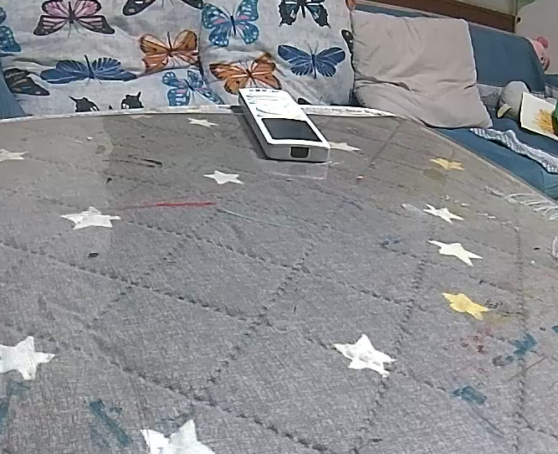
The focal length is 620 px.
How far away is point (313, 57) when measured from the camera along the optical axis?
1.996 m

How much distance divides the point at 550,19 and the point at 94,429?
3.173 m

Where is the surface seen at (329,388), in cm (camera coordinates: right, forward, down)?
(1.8, 20.5, 5.3)

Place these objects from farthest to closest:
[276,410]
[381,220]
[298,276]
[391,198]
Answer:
[391,198]
[381,220]
[298,276]
[276,410]

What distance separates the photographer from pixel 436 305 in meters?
0.272

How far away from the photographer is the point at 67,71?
5.273ft

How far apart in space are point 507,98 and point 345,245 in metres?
2.394

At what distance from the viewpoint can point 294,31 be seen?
195.9 centimetres

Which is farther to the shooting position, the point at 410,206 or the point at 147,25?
the point at 147,25

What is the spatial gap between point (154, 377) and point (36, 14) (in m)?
1.665

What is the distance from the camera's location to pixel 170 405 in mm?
184

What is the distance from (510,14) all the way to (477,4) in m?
0.263

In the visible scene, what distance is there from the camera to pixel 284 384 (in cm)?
20.3

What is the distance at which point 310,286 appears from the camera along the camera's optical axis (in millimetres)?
268

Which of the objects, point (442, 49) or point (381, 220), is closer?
point (381, 220)

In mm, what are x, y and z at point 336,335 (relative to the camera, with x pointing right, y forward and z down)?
(23, 236, 40)

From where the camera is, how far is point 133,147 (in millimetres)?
413

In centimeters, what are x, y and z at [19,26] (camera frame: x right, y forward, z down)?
(-68.0, 157.8, -59.1)

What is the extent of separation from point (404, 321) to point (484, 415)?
0.058m

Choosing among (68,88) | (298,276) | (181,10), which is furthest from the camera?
(181,10)

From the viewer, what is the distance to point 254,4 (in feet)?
6.197

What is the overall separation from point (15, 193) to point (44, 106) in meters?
1.355

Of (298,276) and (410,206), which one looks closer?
(298,276)
